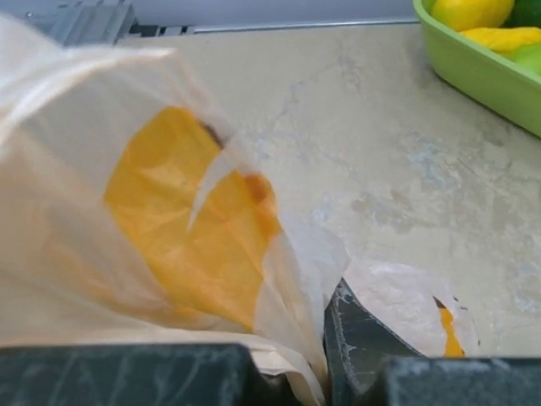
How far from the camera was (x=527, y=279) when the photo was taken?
0.374 metres

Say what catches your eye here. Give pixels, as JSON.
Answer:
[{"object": "film", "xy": [58, 196]}]

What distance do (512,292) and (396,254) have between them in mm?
95

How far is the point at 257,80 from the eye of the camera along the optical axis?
22.27 inches

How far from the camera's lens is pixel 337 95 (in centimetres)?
53.4

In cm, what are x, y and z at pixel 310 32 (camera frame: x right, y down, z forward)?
(5.1, -21.3, 61.3)

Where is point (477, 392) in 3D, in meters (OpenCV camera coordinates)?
(0.014, 0.013, 0.032)

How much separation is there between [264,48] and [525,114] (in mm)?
312

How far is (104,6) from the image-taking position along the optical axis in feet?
2.278

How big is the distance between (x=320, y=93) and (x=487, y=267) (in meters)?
0.260

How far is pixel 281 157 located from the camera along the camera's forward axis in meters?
0.488

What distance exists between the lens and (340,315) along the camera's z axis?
103 mm

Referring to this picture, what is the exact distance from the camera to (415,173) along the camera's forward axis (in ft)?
1.487

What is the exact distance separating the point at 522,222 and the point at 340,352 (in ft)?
1.250

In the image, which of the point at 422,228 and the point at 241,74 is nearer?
the point at 422,228

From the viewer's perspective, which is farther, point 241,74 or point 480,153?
point 241,74

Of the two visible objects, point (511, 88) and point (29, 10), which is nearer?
point (511, 88)

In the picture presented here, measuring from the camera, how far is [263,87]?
21.92 inches
